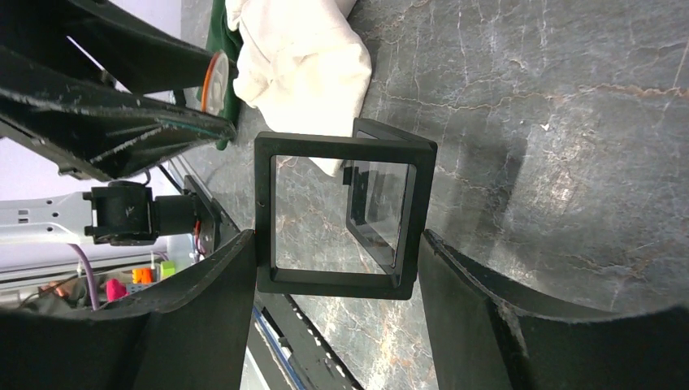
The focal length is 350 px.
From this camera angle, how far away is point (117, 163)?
0.21 metres

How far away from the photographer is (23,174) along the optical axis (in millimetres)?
668

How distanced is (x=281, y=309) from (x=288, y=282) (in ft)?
0.70

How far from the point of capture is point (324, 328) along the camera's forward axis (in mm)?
278

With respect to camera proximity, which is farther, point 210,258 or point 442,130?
point 442,130

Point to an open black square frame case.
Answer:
[341,214]

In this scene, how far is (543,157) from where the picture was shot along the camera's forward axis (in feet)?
0.45

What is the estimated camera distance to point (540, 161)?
0.14m

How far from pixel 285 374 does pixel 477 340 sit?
30.1 cm

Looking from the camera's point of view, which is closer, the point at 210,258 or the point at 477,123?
the point at 210,258

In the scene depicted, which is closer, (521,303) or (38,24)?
(521,303)

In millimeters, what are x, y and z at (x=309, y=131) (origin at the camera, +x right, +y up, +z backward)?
(-25, 49, -266)

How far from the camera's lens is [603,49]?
11.9 centimetres

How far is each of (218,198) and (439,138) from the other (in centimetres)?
39.8

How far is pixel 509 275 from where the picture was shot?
0.494 feet

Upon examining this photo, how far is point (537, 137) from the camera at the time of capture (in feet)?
0.45

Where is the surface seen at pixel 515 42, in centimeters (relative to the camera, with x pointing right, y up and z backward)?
(7.1, 6.3, -14.4)

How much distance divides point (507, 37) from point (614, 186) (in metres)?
0.07
